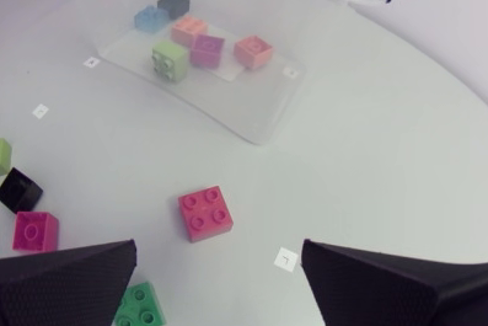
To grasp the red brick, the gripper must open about 33 millimetres.
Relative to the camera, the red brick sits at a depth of 197 millimetres.
